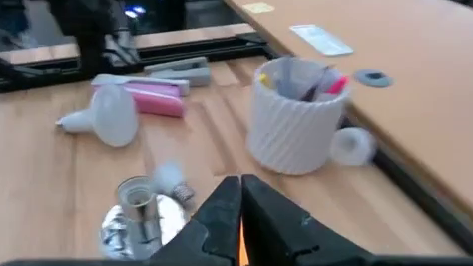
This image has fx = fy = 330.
- Please, the length of the white ribbed pen cup near (x=291, y=123)?
[A] 8 cm
[B] 16 cm
[C] 68 cm
[D] 33 cm
- [B] 16 cm
- Where along the depth axis is the white ribbed pen cup near (x=291, y=123), counting from the camera?
[A] 11 cm
[B] 6 cm
[C] 20 cm
[D] 39 cm
- [D] 39 cm
- Quick check: width of the white ribbed pen cup near (x=291, y=123)?
[A] 6 cm
[B] 4 cm
[C] 11 cm
- [C] 11 cm
